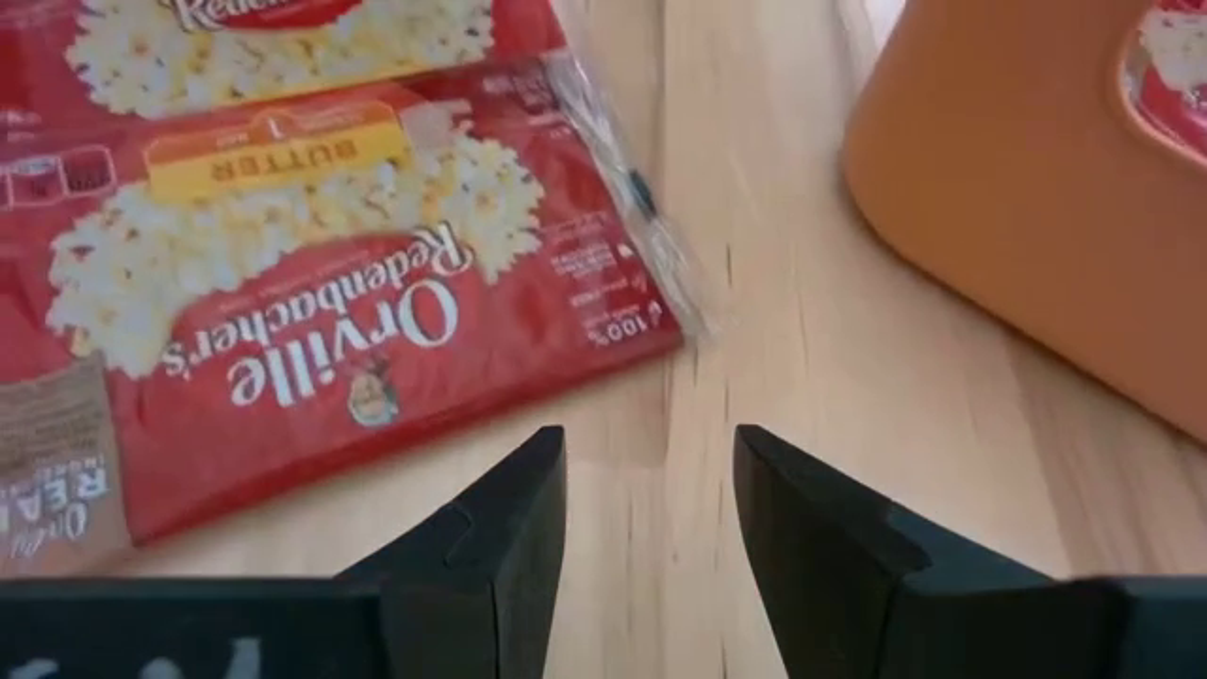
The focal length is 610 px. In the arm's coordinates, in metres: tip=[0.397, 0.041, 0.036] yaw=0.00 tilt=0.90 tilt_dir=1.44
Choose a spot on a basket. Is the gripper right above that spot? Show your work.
Basket: pixel (1057, 208)
Where the gripper would land: (618, 508)
Error right in the image: about 0.100 m
Error up in the image: about 0.064 m
Image right, in the arm's axes = (cos(yaw), sin(yaw)) = (cos(0.00), sin(0.00)) = (1.000, 0.000)
Image up, in the arm's axes = (-sin(yaw), cos(yaw)) = (0.000, 1.000)
Move = error right * image right + error up * image up = 0.100 * (1.000, 0.000) + 0.064 * (0.000, 1.000) = (0.100, 0.064) m
New position = tip + move = (0.397, 0.041) + (0.100, 0.064) = (0.497, 0.105) m
Length of the move = sqrt(0.100^2 + 0.064^2) = 0.119 m
Lined up (within 0.02 m)? 0.119 >= 0.02, so no
